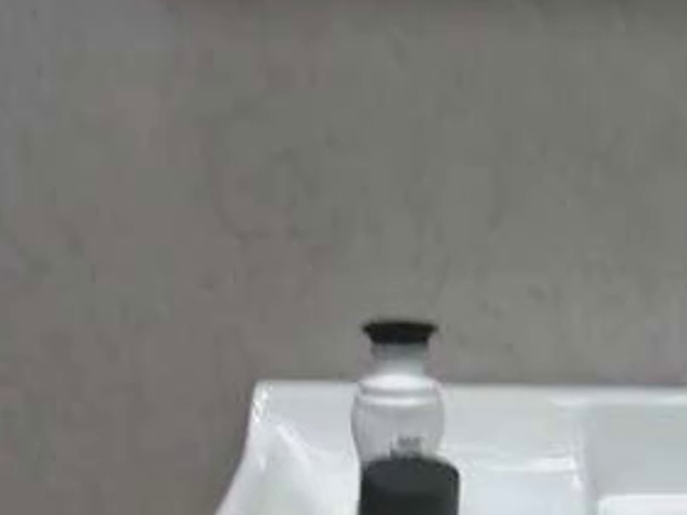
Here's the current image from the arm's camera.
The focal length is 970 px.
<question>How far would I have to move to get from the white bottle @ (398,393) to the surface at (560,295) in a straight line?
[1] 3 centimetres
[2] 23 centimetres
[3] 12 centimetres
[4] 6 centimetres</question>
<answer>[2]</answer>
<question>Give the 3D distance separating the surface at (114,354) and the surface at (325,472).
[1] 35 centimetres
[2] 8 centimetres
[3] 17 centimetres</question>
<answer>[3]</answer>
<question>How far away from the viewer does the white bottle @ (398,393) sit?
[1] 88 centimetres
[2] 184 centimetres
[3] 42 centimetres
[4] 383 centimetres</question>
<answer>[3]</answer>
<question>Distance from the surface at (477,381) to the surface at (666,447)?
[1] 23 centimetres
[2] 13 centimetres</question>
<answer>[2]</answer>
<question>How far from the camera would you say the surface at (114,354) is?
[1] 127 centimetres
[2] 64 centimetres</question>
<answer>[2]</answer>
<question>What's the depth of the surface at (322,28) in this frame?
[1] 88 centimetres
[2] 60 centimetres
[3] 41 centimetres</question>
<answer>[2]</answer>
